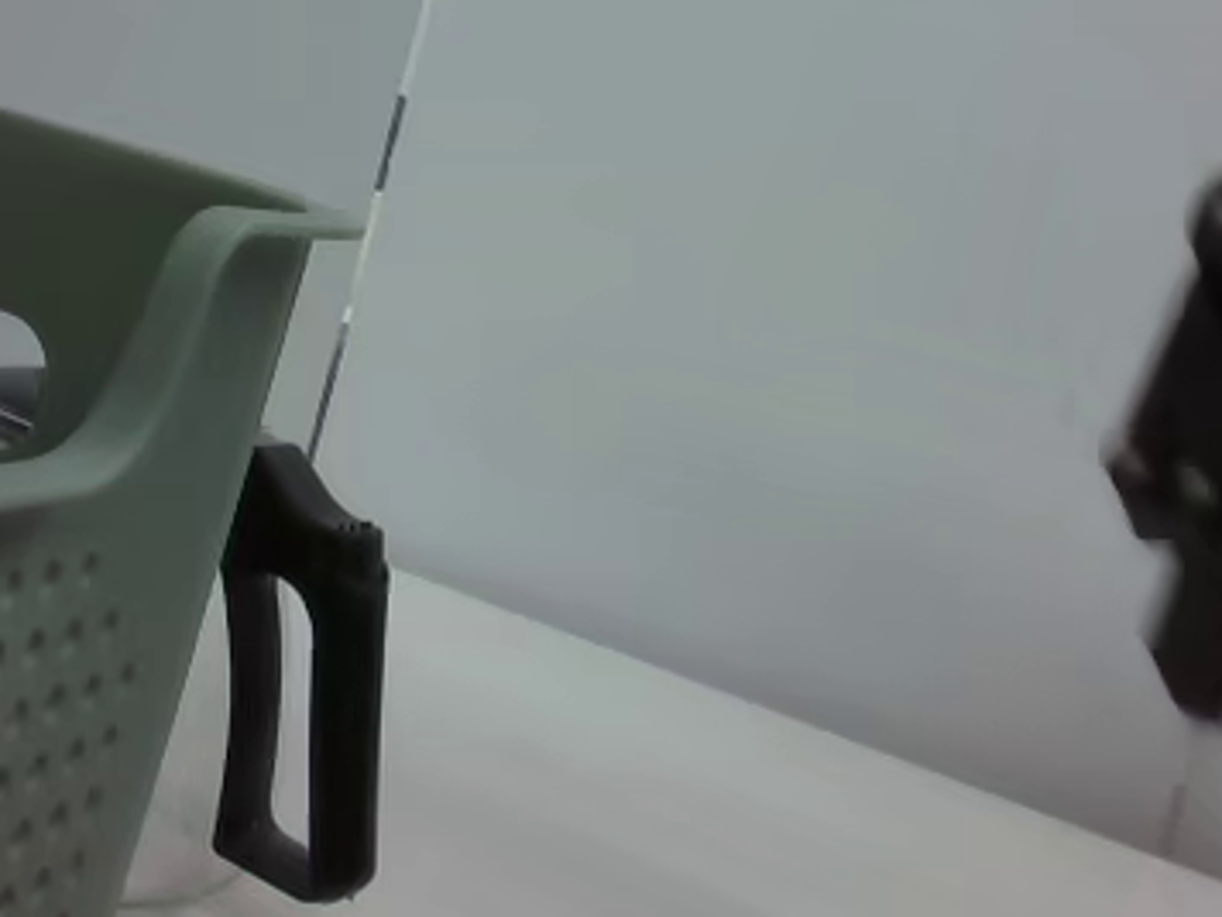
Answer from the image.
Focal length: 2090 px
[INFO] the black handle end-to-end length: 10.5 cm
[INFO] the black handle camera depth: 50.2 cm
